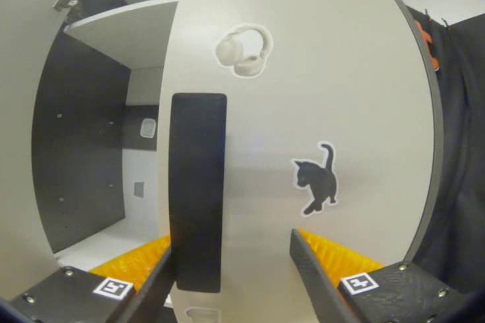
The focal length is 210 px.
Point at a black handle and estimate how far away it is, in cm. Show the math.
Position in the image: (198, 109)
Edges: (168, 191), (222, 193)
Apparent size = √((222 − 168)² + (193 − 191)²) = 54 px
True size ≈ 2.9 cm
Distance from the camera = focal length × true size / apparent size = 210 × 2.9 / 54 = 11.3 cm
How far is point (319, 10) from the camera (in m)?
0.132
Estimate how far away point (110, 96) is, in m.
0.400
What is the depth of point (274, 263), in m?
0.133
